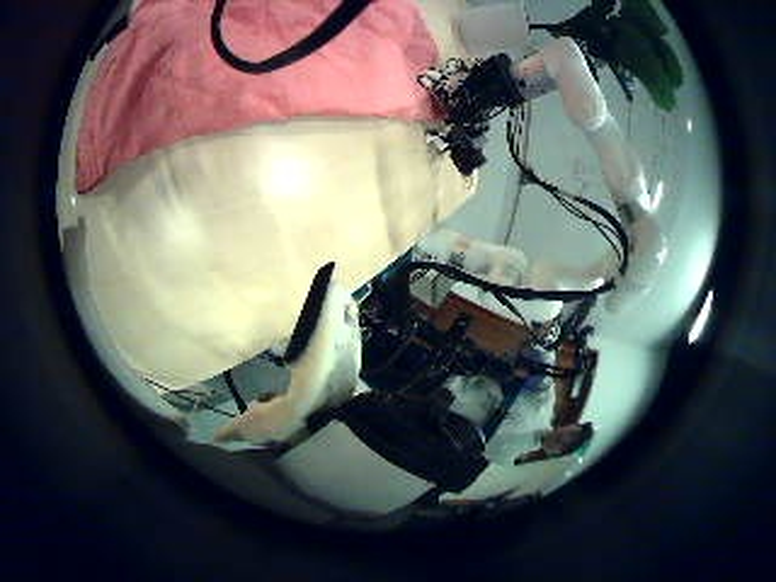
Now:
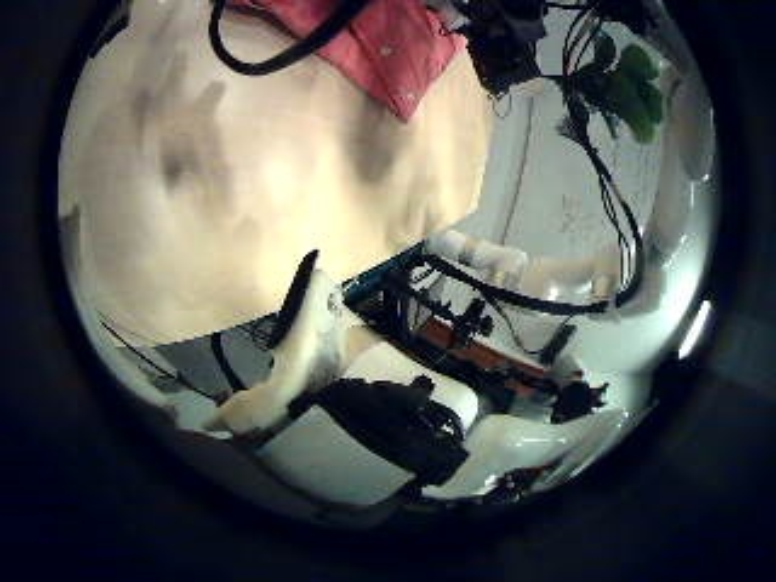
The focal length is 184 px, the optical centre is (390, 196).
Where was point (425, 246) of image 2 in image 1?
[417, 251]
